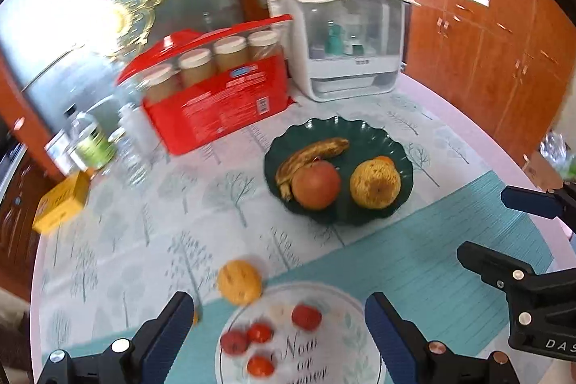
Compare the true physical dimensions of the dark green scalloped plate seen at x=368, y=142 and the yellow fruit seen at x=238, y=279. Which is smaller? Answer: The yellow fruit
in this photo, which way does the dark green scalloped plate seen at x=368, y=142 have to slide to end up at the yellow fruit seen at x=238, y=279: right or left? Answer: Left
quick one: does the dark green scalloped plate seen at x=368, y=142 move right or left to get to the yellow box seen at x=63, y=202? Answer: Left
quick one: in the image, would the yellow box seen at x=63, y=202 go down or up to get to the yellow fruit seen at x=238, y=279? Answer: Down
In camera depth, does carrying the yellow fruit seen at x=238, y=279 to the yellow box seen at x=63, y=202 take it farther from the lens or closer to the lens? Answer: Farther
